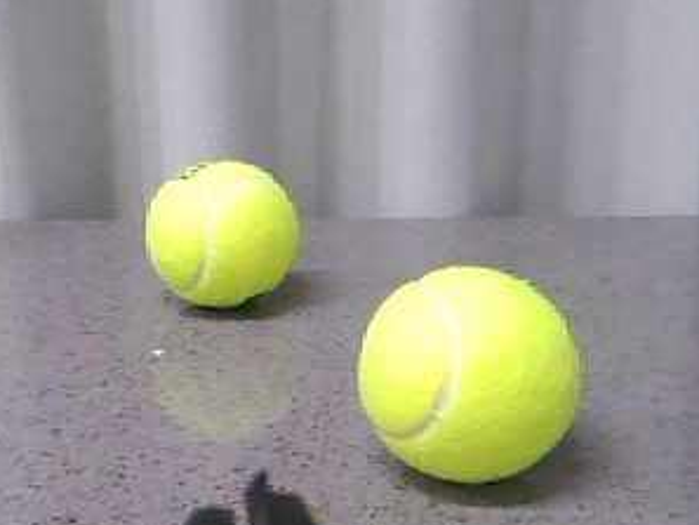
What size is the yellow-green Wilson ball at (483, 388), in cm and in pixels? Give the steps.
Actual span ≈ 6.5 cm
Opposite edges: (391, 296), (547, 452)
Apparent span = √((547 - 391)² + (452 - 296)²) = 221 px
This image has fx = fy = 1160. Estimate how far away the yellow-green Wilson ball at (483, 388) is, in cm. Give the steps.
Distance = focal length · actual span / apparent span = 1160 · 6.5 / 221 = 34.1 cm
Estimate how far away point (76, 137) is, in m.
0.688
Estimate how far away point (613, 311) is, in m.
0.503
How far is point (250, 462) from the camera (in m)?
0.379
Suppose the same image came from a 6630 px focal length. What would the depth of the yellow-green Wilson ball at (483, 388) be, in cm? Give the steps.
Distance = focal length · actual span / apparent span = 6630 · 6.5 / 221 = 195.0 cm
